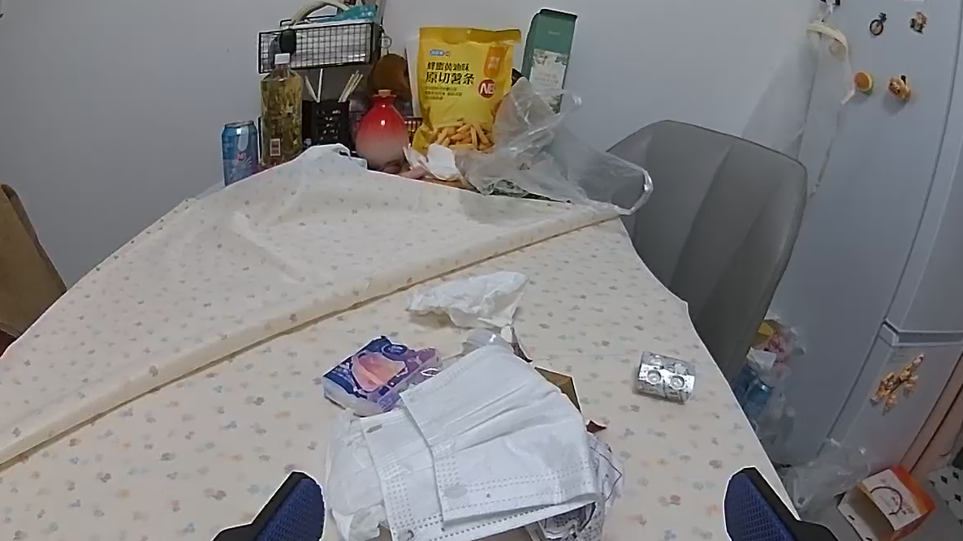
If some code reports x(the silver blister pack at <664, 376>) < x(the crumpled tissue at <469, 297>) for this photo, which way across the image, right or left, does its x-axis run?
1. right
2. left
2
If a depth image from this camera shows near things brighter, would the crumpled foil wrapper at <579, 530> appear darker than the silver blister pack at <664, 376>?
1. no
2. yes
1
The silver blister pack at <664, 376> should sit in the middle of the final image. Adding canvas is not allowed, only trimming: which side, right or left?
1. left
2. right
1
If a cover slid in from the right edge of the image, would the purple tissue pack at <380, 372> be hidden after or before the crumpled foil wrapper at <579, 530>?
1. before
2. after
2
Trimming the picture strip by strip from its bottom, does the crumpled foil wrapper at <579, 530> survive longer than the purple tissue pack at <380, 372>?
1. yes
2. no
2
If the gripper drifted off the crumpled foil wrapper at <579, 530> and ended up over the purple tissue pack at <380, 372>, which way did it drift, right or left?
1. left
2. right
1
